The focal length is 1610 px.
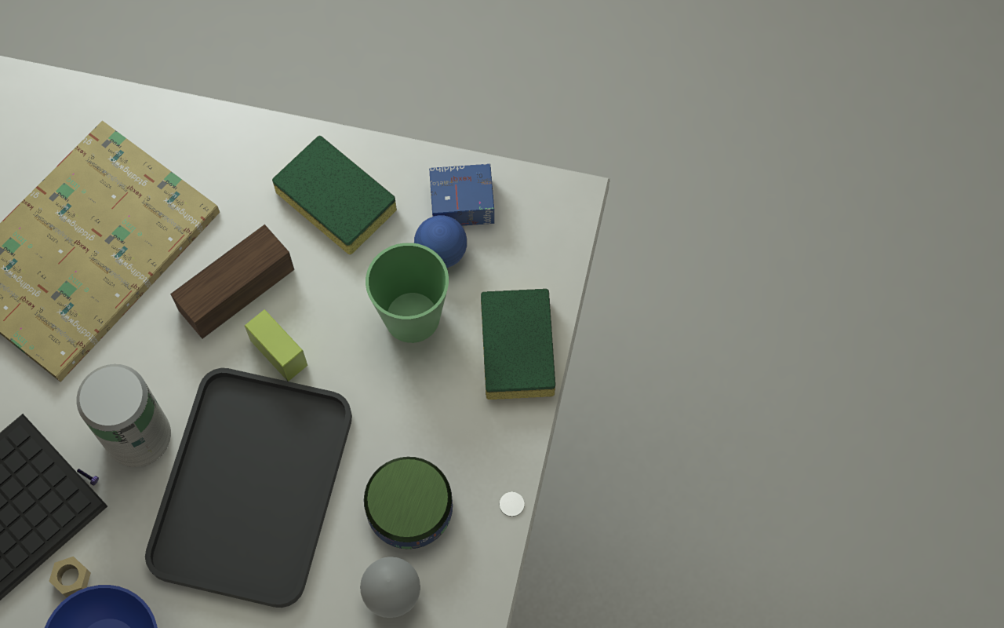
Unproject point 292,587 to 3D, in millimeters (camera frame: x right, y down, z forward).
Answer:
(-200, 262, 1542)

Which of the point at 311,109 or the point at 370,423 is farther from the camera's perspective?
the point at 311,109

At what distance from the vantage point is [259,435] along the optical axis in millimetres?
1600

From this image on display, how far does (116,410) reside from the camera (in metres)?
1.485

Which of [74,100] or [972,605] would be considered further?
[972,605]

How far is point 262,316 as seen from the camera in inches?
63.19

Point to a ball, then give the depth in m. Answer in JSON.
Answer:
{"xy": [443, 238], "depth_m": 1.627}

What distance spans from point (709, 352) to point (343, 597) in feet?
2.990

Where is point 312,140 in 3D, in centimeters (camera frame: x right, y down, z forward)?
(-20.0, -18.3, 169.8)

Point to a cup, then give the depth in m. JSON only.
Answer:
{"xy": [408, 290], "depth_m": 1.652}

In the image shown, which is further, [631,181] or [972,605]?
[631,181]

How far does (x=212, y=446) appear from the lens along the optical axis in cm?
159.6

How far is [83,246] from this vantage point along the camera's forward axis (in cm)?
166.5

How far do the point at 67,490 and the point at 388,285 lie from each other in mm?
373

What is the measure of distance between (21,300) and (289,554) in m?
0.387

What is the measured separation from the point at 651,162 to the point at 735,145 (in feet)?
0.430

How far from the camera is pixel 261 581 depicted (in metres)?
1.544

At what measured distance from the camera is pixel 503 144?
2.433 metres

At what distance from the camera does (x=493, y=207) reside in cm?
166.1
